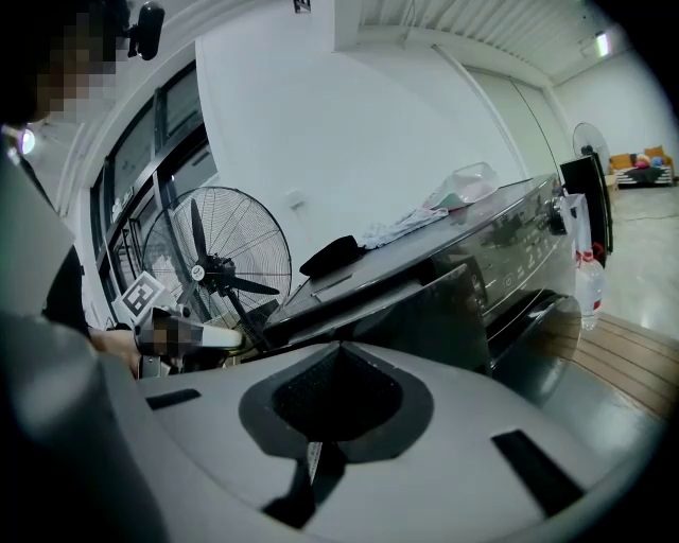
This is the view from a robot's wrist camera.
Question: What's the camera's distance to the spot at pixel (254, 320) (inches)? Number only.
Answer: 29.6

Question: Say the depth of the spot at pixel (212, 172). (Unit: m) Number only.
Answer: 1.162

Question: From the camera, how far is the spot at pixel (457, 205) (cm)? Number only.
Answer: 29.2

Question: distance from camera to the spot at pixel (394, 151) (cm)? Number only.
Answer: 85.2

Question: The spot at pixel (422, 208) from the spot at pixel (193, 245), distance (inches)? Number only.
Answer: 35.4

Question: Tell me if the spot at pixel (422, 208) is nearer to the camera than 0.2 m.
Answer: No.

